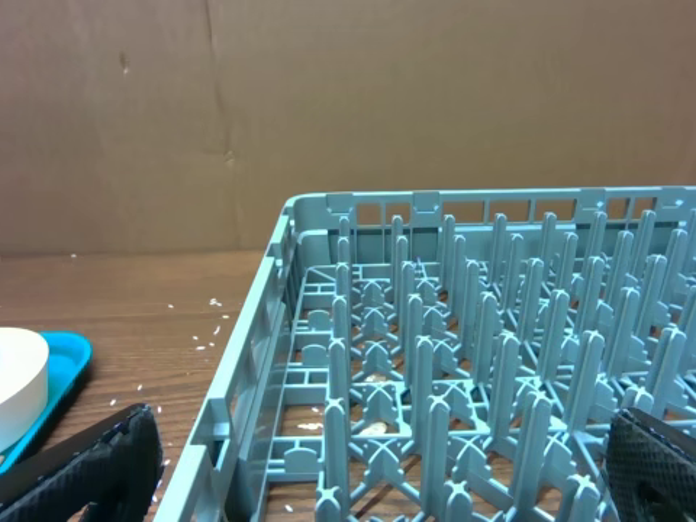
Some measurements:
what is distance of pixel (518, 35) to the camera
Roughly 52.1 centimeters.

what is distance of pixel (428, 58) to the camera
Roughly 53.4 centimeters.

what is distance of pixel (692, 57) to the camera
Roughly 52.6 centimeters.

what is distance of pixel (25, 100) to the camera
Roughly 56.4 centimeters.

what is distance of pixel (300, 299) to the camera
Roughly 47.4 centimeters.

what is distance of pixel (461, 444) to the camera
Roughly 28.1 centimeters.

